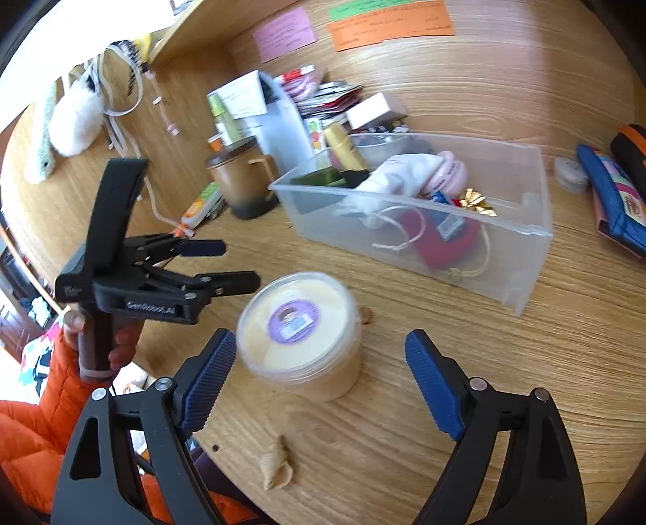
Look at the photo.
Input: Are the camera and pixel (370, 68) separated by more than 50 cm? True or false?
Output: False.
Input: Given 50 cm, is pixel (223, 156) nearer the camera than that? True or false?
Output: True.
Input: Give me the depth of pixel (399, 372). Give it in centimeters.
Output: ~15 cm.
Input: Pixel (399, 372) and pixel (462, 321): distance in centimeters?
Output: ~6 cm.
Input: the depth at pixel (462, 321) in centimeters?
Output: ~16 cm.
